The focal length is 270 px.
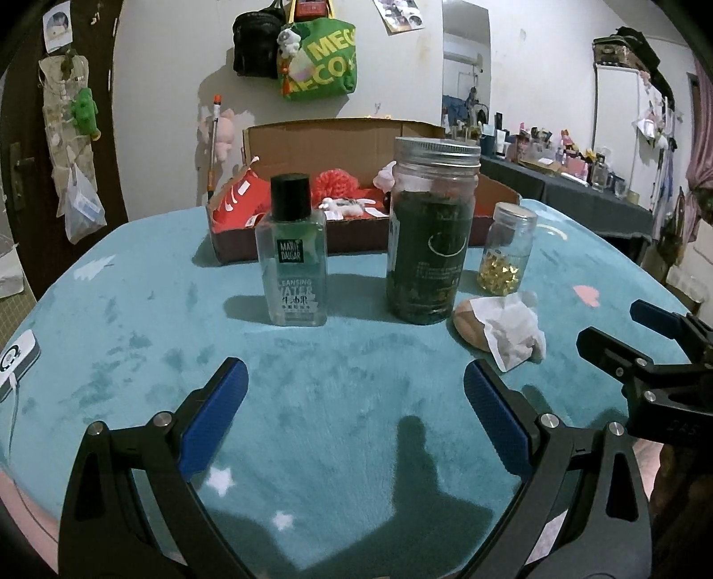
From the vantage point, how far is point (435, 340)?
184 mm

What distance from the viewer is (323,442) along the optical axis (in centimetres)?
12.1

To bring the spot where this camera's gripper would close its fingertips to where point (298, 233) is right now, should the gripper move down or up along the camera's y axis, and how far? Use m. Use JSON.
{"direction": "up", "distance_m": 0.065}

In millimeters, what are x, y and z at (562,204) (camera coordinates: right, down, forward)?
(733, -283, 734)

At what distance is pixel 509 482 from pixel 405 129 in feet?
1.724

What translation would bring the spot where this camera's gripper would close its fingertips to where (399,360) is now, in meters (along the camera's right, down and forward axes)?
(0.029, 0.013, 0.038)

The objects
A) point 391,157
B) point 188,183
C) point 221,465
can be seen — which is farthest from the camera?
point 188,183

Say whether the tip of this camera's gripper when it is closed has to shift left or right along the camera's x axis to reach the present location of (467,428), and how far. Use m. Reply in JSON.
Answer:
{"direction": "right", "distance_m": 0.061}

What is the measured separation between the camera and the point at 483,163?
1031mm

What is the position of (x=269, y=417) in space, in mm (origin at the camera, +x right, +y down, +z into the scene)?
(-45, 72, 131)

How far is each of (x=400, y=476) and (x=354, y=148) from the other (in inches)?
19.24

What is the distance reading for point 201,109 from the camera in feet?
3.132

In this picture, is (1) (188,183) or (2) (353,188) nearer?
(2) (353,188)

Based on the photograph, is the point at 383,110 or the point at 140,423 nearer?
the point at 140,423

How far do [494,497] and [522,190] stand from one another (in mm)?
1000

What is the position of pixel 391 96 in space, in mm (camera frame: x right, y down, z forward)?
(175, -885, 1069)

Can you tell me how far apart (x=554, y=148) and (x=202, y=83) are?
1.842 meters

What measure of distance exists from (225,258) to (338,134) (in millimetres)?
316

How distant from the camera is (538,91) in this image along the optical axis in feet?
3.467

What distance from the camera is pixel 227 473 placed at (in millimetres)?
100

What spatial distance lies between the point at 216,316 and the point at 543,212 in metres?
0.622

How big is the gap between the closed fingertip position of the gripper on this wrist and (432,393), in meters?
0.056

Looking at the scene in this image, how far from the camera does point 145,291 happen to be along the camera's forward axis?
8.88 inches

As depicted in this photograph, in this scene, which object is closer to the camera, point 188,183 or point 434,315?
point 434,315

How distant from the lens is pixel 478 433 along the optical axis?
12.1cm

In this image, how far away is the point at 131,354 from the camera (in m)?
0.155

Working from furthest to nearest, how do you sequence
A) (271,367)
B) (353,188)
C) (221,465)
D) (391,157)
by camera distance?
(391,157) > (353,188) > (271,367) > (221,465)
